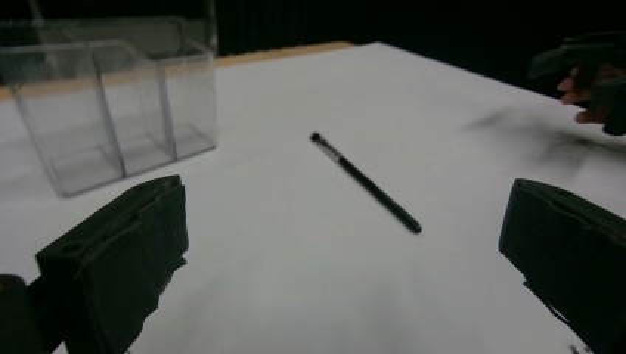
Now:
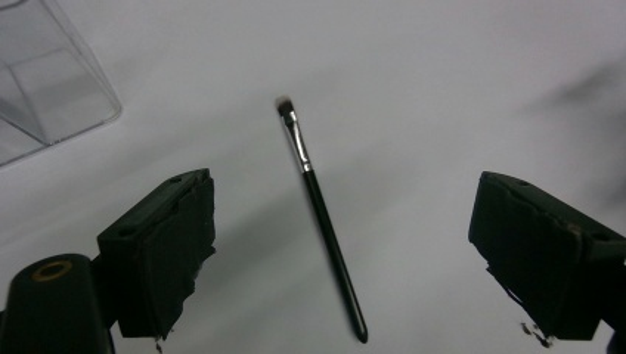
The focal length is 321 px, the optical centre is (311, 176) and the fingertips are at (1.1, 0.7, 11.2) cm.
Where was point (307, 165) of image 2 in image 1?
[338, 156]
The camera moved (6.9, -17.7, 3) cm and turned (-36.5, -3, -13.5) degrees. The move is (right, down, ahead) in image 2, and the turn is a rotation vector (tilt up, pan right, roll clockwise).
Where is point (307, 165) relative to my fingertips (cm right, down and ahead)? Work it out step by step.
Match in image 1: (338, 156)
Lens distortion: small
Without the rotation = (338, 156) rotated by (36.5, 3, 13.5) degrees = (401, -80)
Disparity in y = -80 - 165 = -245 px
Pixels from centre = -80 - 176 = -256 px
Depth = (focal length * move down - pixels from centre * move ahead) / disparity = (321 * (-17.7) - (-256) * 3) / (-245) = (-5681.7 - (-768)) / (-245) = -4913.7 / (-245) = 20.1 cm
Right of the camera = (x - centre x) * depth / focal length = (307 - 311) * 20.1 / 321 = -0.3 cm
Down from the camera = (y - centre y) * depth / focal length = (165 - 176) * 20.1 / 321 = -0.7 cm
Offset = (right, down, depth) - fingertips = (-0.3, -0.7, 20.1) - (1.1, 0.7, 11.2) = (-1.4, -1.4, 8.9) cm
Between the fingers? no
